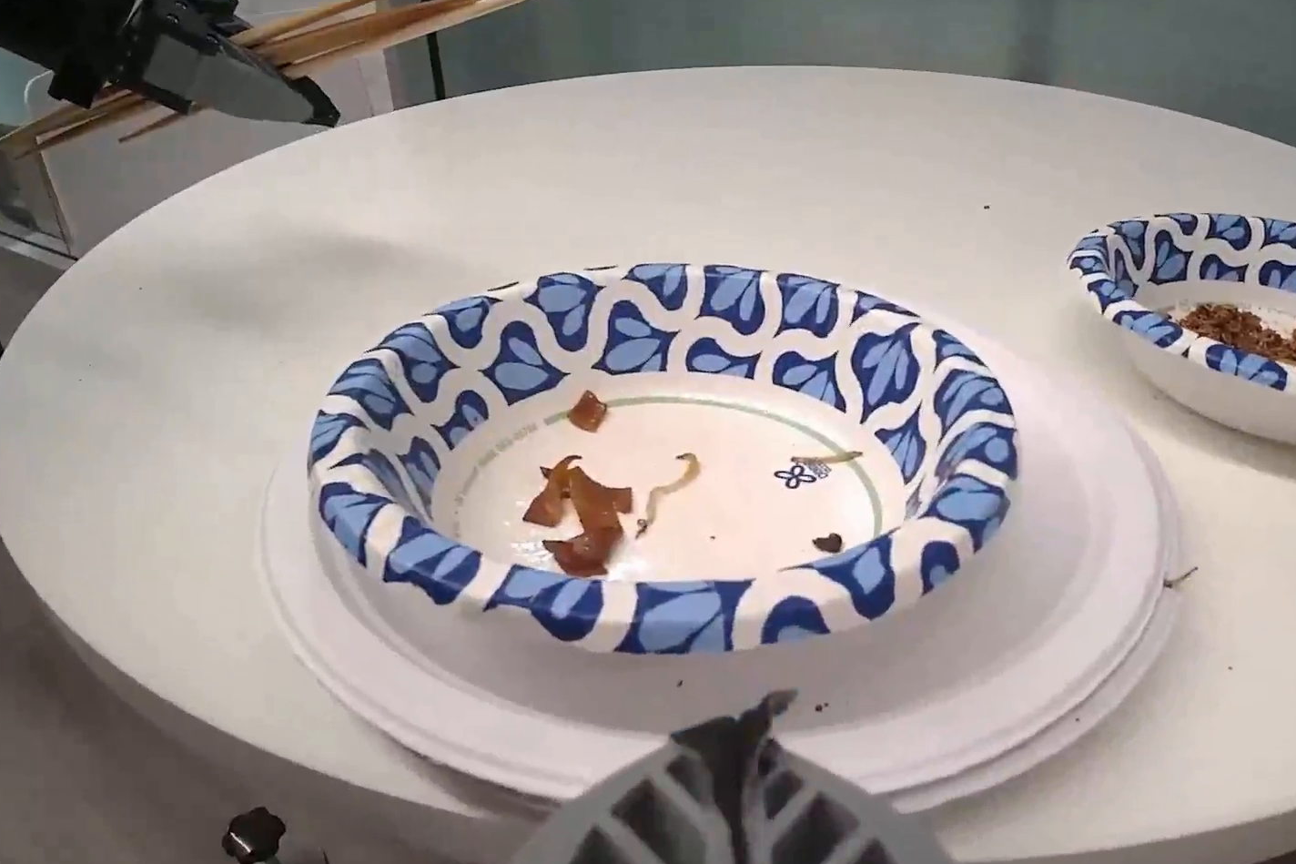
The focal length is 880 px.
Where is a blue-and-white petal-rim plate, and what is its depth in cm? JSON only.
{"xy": [836, 416], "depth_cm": 28.5}
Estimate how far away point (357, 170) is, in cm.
61.5
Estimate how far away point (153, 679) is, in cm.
22.8
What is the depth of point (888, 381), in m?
0.269
